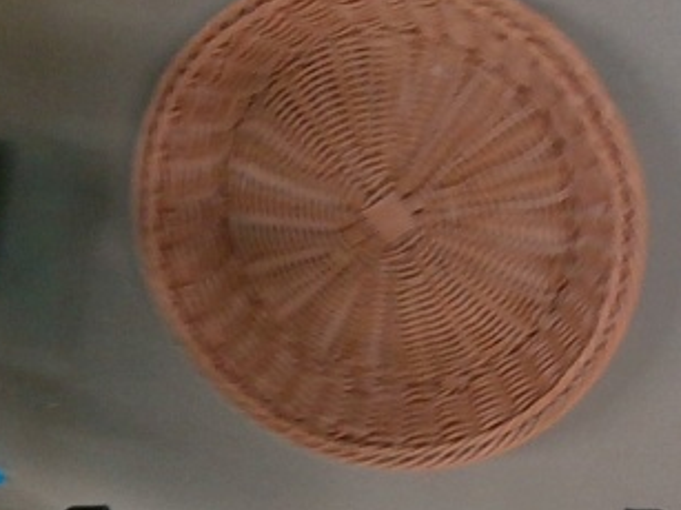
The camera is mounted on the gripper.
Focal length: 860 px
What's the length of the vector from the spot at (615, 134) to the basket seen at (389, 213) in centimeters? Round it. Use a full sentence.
The straight-line distance between the spot at (615, 134) and the basket seen at (389, 213) is 15 centimeters.
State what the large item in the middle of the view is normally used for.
It is a basket, normally used for holding or serving things such as bread or fruit.
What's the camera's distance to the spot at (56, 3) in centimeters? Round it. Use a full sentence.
By my estimate, the spot at (56, 3) is 56 centimeters from the camera.
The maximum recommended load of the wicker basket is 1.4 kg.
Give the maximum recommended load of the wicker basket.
1.4 kg
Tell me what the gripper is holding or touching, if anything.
The gripper does not appear to be holding or touching anything.
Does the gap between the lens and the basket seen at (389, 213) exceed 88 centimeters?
no
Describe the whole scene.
A round, brownish-orange wicker basket, seen from above, sits empty on a plain greyish surface. The image is slightly blurry, with a darker shadowy area on the left and a small bit of bright blue at the left edge.
